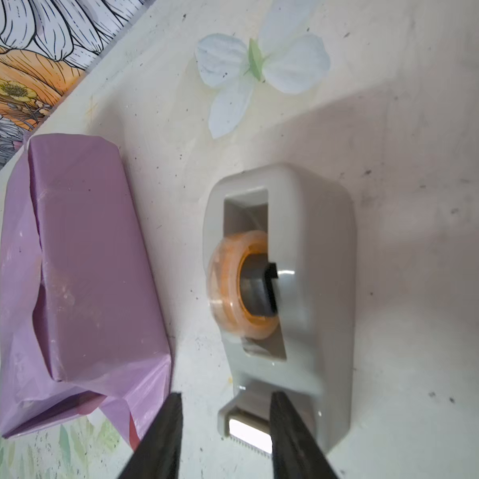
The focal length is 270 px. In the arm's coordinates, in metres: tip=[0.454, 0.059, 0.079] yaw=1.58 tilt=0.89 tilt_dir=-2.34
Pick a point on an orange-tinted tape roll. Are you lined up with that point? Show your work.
Orange-tinted tape roll: pixel (239, 245)
Spot straight below the gripper: (271, 381)
Offset right in the image ≈ 0.001 m
Offset up in the image ≈ 0.055 m
Image right, in the arm's axes = (cos(yaw), sin(yaw)) = (cos(1.58), sin(1.58)) = (-0.009, 1.000)
Image up, in the arm's axes = (-sin(yaw), cos(yaw)) = (-1.000, -0.009)
Move = offset right * image right + offset up * image up = 0.001 * (-0.009, 1.000) + 0.055 * (-1.000, -0.009) = (-0.055, 0.001) m
New position = tip + move = (0.454, 0.059) + (-0.055, 0.001) = (0.399, 0.060) m
Distance to move = sqrt((-0.055)^2 + 0.001^2) = 0.055 m
Lined up (within 0.02 m)? 0.055 >= 0.02, so no
